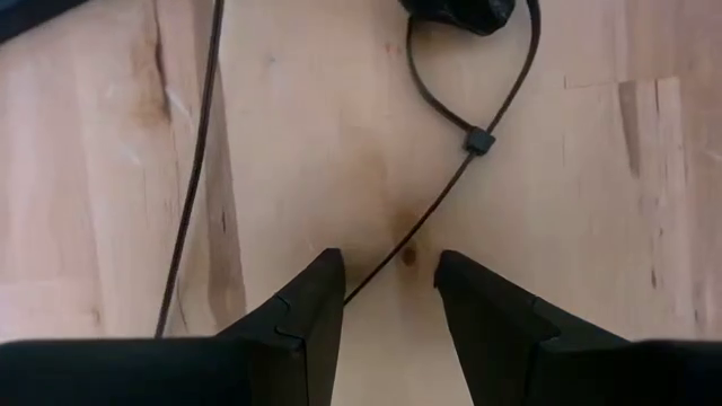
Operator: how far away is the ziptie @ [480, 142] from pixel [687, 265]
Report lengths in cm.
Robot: 7.2 cm
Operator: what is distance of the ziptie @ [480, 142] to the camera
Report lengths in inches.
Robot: 4.1 in
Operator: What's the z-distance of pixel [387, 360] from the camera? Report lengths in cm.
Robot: 11.0 cm
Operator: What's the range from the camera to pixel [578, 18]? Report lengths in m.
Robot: 0.105 m
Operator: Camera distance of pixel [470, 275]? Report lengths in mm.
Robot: 86 mm
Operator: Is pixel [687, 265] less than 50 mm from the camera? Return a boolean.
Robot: false
